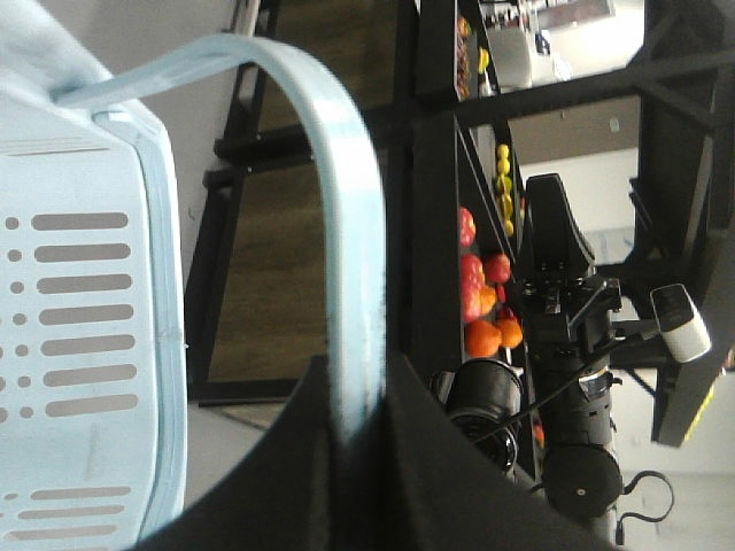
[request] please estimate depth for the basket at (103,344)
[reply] I'd estimate 28.4 centimeters.
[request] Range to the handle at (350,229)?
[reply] About 9.2 centimeters from the camera.
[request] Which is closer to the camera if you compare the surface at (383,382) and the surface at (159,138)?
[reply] The nearer one is the surface at (383,382).
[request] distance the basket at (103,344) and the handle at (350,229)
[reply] They're about 23.4 centimeters apart.
